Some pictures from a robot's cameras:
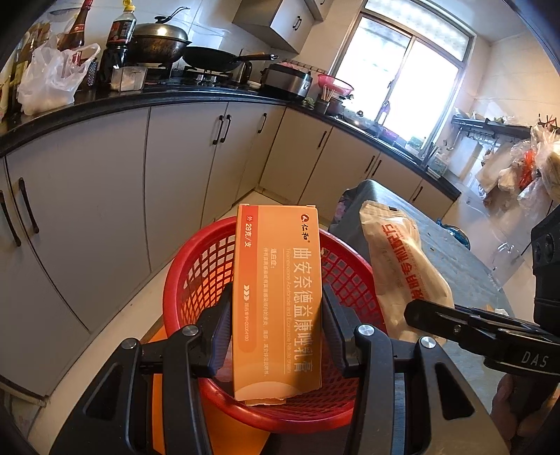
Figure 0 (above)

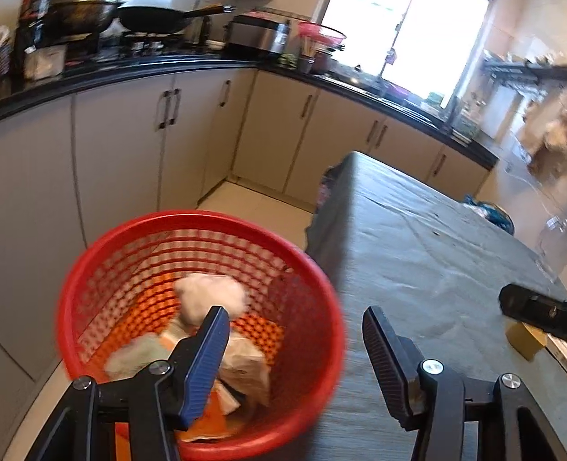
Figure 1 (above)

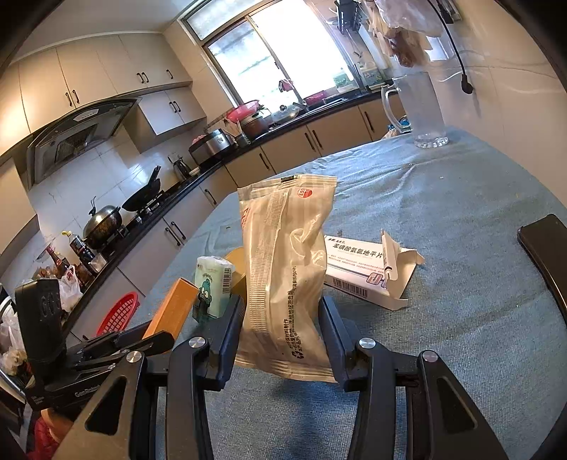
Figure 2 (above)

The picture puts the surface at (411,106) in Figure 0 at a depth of 1442 mm.
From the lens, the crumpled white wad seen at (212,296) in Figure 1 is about 245 mm away.
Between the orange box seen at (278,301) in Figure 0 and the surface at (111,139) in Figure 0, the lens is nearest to the orange box seen at (278,301) in Figure 0.
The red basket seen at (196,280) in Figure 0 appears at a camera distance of 178 mm.
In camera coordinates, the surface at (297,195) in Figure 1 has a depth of 1678 mm.
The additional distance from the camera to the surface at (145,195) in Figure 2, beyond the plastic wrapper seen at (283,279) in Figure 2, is 1048 mm.
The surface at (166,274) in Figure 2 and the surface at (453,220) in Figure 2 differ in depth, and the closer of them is the surface at (453,220) in Figure 2.
